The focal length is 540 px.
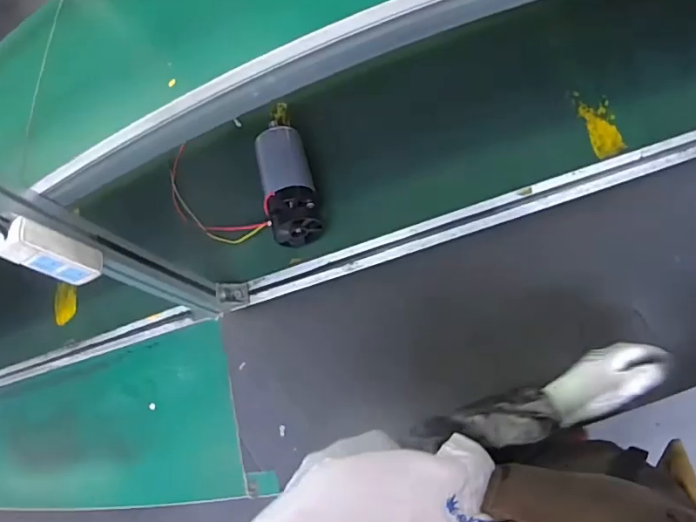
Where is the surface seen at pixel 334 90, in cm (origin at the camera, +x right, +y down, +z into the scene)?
(-2.6, -29.6, 90.6)

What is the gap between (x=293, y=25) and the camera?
2.484ft

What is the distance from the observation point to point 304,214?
2.648 ft

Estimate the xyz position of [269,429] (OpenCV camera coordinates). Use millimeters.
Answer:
(-120, 253, 777)

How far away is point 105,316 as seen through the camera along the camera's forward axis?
0.986 meters

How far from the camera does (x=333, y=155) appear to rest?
2.841 ft

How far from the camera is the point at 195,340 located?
2.888 ft

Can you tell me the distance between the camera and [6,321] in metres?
1.143

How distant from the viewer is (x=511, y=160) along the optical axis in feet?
2.497

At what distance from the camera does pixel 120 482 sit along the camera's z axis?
3.083 feet

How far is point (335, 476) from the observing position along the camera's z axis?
245 mm

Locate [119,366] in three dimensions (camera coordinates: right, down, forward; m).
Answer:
(-0.432, 0.200, 0.935)
